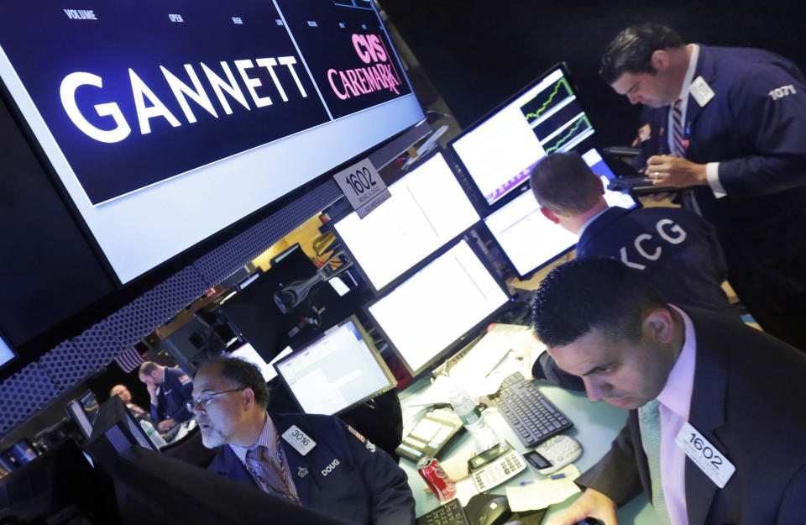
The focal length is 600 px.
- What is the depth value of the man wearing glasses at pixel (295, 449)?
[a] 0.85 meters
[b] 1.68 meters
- b
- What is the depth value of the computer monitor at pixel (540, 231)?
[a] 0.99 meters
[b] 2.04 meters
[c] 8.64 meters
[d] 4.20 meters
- b
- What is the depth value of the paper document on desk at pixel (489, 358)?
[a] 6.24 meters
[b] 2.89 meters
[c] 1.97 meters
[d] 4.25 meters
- c
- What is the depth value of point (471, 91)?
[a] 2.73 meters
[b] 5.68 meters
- a
